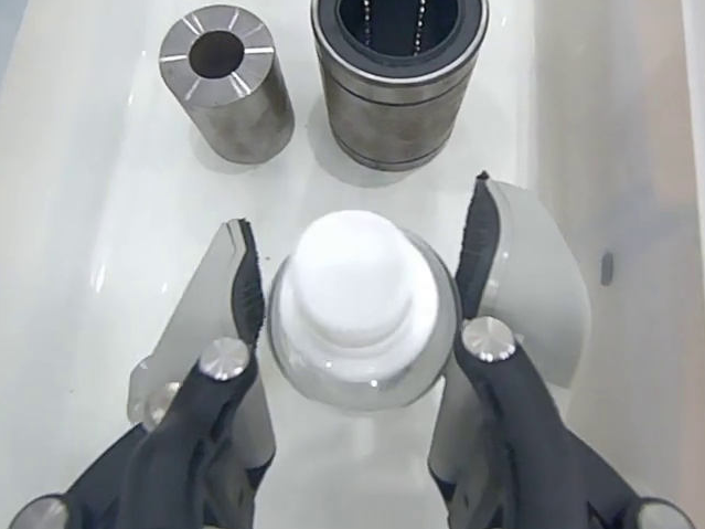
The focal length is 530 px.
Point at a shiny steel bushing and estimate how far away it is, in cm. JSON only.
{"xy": [221, 69], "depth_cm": 18.2}
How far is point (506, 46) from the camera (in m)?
0.23
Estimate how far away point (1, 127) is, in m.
0.16
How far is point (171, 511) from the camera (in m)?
0.07
